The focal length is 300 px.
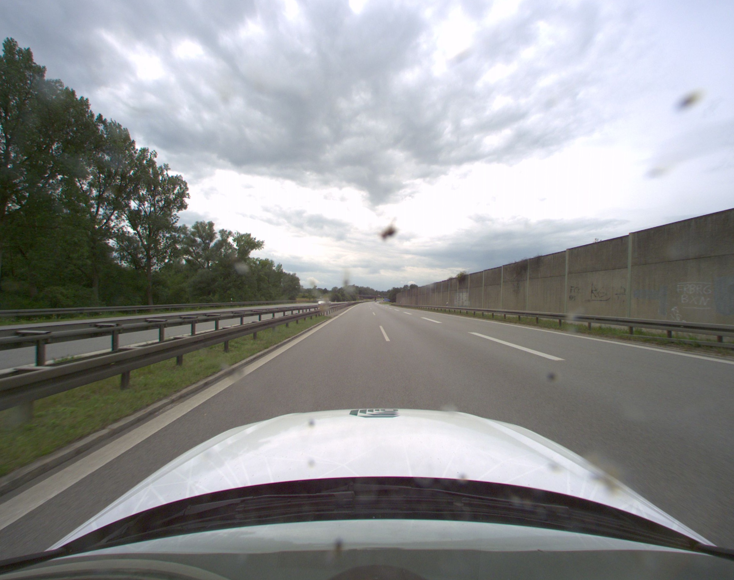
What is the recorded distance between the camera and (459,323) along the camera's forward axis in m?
18.4

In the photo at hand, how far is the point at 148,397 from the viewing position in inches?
171

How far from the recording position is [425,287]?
57.5m

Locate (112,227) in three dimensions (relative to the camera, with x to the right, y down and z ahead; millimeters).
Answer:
(-43744, -10462, 51805)

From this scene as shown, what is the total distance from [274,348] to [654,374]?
9.26 m

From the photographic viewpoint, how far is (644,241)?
1200 centimetres

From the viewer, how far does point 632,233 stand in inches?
494

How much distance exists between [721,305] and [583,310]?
19.7 ft

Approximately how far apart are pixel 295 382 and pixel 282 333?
22.4 ft

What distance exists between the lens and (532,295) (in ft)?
65.6

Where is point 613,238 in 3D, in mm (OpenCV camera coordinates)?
(11215, -2295, 13459)

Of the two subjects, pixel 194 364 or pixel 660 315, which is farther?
pixel 660 315

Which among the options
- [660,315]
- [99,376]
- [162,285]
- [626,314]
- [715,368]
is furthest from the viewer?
[162,285]

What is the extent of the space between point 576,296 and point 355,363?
47.7 ft

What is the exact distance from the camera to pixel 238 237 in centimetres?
8044

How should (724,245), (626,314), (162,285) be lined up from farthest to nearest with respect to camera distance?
(162,285) > (626,314) > (724,245)

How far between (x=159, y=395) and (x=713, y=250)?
15502 millimetres

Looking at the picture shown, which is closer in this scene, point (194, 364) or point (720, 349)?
point (194, 364)

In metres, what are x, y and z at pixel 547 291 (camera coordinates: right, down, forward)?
(11.27, 0.13, 18.37)

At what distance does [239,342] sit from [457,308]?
25311mm

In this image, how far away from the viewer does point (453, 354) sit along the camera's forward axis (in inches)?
321

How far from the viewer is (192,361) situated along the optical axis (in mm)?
6596

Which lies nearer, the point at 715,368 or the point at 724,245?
the point at 715,368
